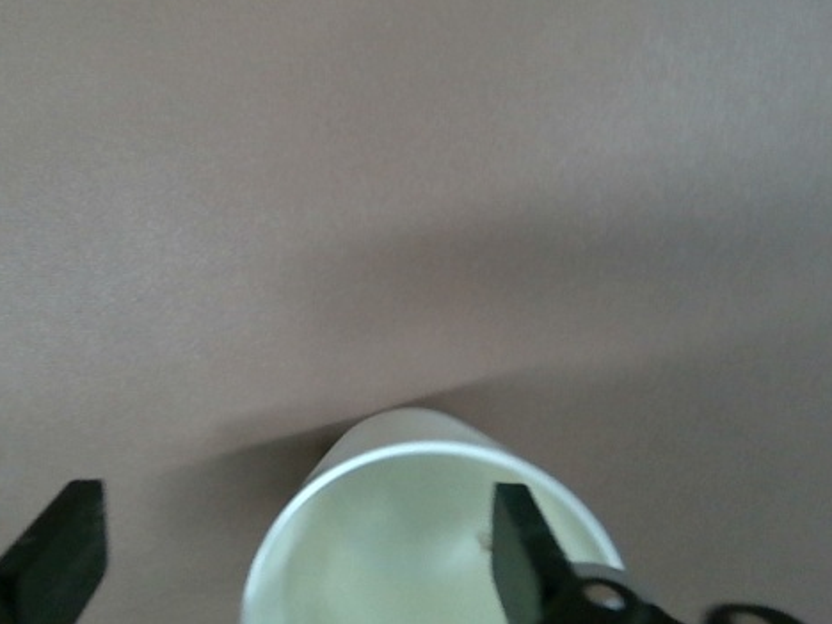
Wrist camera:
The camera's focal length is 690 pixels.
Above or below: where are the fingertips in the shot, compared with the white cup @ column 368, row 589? above
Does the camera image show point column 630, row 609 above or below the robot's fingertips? below
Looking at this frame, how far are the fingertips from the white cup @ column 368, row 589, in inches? 2.2
